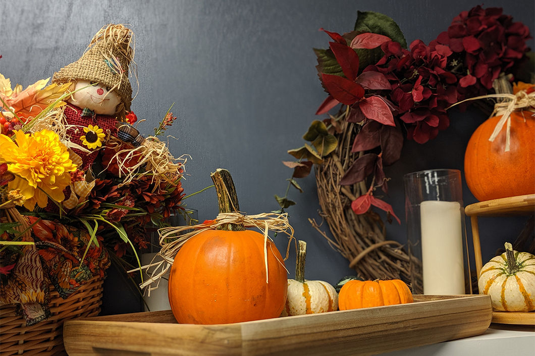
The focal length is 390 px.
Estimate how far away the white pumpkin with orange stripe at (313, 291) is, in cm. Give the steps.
Opposite edges: (300, 240), (300, 315)
Physical size ≈ 13.1 cm
Apparent size = 315 - 240 = 75 px
Distance = focal length × physical size / apparent size = 390 × 13.1 / 75 = 68.1 cm
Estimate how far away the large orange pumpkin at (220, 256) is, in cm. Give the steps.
Opposite edges: (225, 169), (225, 323)
Physical size ≈ 21.5 cm
Apparent size = 323 - 169 = 154 px
Distance = focal length × physical size / apparent size = 390 × 21.5 / 154 = 54.4 cm
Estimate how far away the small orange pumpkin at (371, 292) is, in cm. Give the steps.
Opposite edges: (338, 297), (409, 289)
Physical size ≈ 12.5 cm
Apparent size = √((409 - 338)² + (297 - 289)²) = 71 px
Distance = focal length × physical size / apparent size = 390 × 12.5 / 71 = 68.7 cm
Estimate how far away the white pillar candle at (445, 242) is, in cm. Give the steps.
Opposite edges: (440, 201), (444, 294)
Physical size ≈ 20.0 cm
Apparent size = √((444 - 440)² + (294 - 201)²) = 93 px
Distance = focal length × physical size / apparent size = 390 × 20.0 / 93 = 83.9 cm
